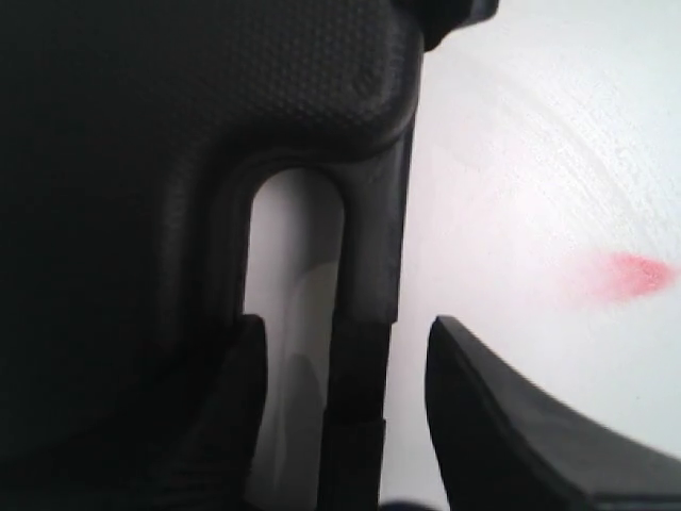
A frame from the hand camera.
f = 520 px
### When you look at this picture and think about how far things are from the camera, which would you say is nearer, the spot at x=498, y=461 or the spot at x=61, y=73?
The spot at x=498, y=461.

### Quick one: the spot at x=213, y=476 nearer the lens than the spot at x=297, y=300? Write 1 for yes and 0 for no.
1

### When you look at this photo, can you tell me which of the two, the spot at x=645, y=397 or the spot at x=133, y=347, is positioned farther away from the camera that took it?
The spot at x=645, y=397.

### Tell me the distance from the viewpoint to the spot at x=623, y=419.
Approx. 15.3 cm.

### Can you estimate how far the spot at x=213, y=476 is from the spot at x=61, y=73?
Approx. 7.3 cm.

